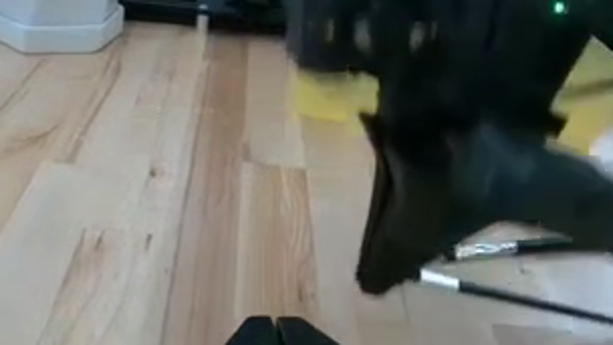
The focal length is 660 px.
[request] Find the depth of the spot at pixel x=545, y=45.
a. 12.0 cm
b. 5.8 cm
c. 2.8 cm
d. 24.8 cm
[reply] d
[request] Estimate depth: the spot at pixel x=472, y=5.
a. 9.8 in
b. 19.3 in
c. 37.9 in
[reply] a
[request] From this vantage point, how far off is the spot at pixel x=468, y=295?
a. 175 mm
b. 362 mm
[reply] b
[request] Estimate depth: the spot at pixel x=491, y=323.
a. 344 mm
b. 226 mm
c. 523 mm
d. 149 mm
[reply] a
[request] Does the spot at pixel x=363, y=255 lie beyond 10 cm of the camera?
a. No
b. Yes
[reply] b
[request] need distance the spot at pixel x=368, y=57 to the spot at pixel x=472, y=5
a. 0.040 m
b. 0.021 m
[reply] a
